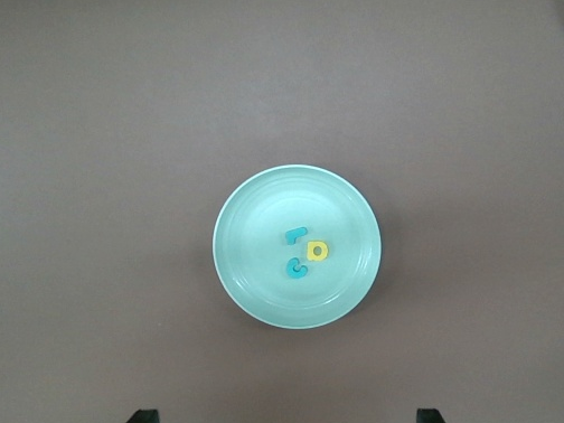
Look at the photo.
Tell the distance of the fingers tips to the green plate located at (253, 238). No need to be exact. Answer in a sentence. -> Measured from the fingertips, the green plate located at (253, 238) is 37 centimetres away.
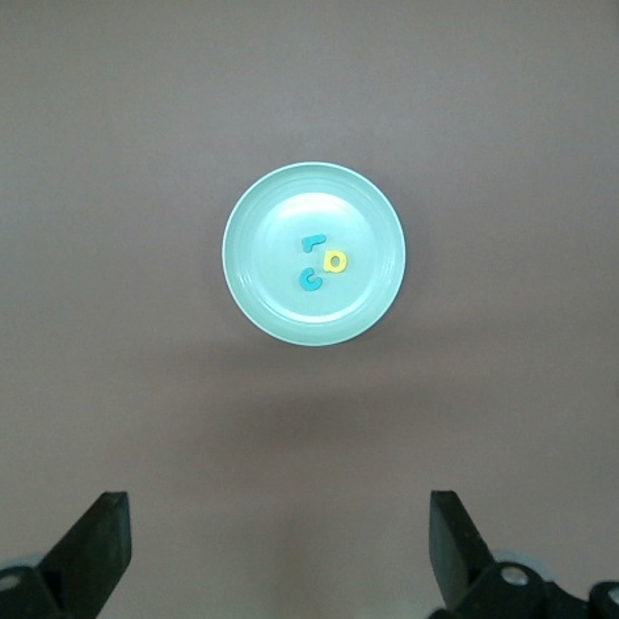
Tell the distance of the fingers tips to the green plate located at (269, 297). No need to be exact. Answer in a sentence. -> Measured from the fingertips, the green plate located at (269, 297) is 42 centimetres away.
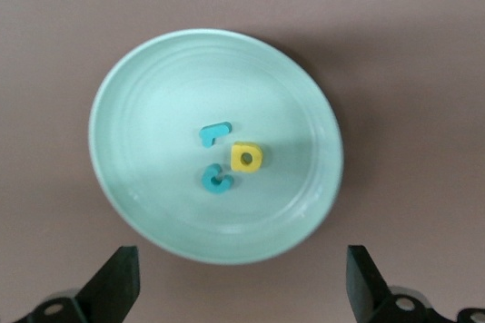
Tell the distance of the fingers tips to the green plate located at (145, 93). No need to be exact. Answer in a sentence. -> Measured from the fingertips, the green plate located at (145, 93) is 16 centimetres away.
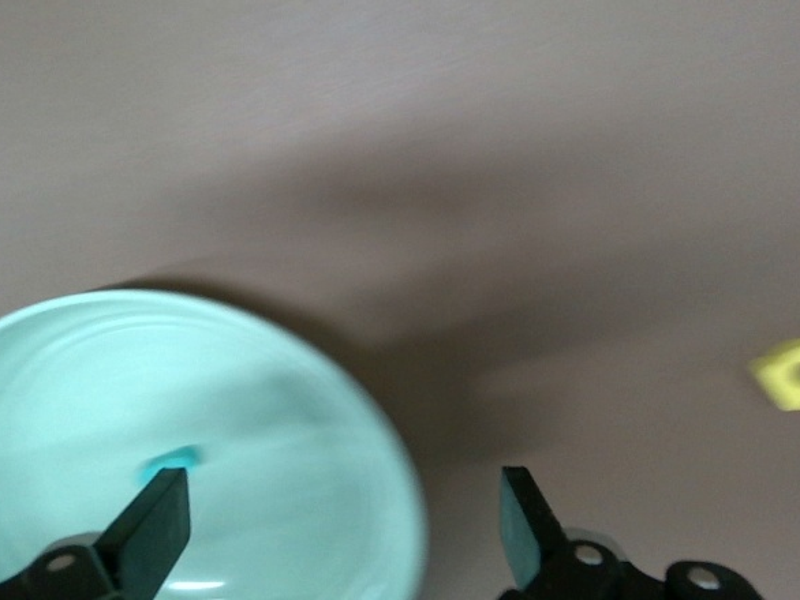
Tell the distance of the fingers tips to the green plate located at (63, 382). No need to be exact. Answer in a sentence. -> Measured from the fingertips, the green plate located at (63, 382) is 12 centimetres away.
